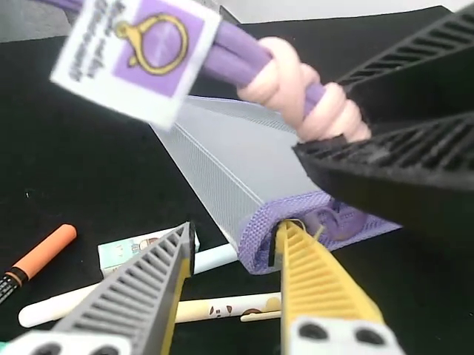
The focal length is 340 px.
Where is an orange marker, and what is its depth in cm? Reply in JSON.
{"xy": [35, 260], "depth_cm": 20.1}
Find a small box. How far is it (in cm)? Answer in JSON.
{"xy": [114, 253], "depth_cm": 21.2}
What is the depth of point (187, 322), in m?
0.204
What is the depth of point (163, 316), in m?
0.093
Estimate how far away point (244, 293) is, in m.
0.222
